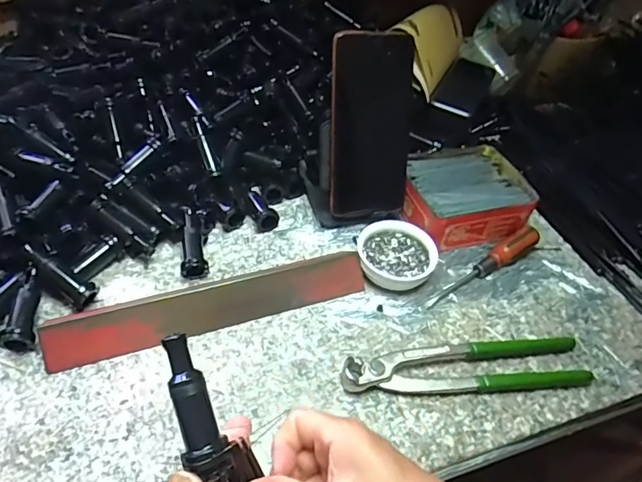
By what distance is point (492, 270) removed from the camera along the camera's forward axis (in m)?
0.47

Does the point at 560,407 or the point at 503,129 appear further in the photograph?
the point at 503,129

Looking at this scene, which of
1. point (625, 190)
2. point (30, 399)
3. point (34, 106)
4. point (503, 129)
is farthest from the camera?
point (503, 129)

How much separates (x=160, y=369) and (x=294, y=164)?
268 millimetres

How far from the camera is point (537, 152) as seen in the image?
0.59m

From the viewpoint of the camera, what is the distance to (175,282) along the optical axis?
43.1 cm

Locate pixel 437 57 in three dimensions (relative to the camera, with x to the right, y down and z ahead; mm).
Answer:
(153, -241, 637)

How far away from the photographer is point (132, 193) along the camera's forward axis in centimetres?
44.6

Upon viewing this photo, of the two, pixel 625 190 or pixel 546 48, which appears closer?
pixel 625 190

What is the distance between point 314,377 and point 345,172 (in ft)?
0.67

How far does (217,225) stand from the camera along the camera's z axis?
482 mm

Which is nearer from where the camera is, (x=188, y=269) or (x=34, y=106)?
(x=188, y=269)

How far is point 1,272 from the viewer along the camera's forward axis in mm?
404

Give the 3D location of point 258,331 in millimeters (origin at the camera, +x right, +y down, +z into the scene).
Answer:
(-52, 75, 402)

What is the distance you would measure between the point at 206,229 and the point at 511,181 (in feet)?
1.06

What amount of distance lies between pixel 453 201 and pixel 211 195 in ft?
0.80

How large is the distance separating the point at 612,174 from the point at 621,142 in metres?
0.05

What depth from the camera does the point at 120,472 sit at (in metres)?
0.32

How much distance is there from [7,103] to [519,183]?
20.36 inches

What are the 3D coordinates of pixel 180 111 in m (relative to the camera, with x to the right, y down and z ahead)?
(-0.153, -0.141, 0.527)

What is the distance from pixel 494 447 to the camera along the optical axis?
352 mm

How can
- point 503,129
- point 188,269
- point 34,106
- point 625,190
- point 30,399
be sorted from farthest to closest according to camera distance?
1. point 503,129
2. point 625,190
3. point 34,106
4. point 188,269
5. point 30,399

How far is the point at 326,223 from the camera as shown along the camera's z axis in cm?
49.5
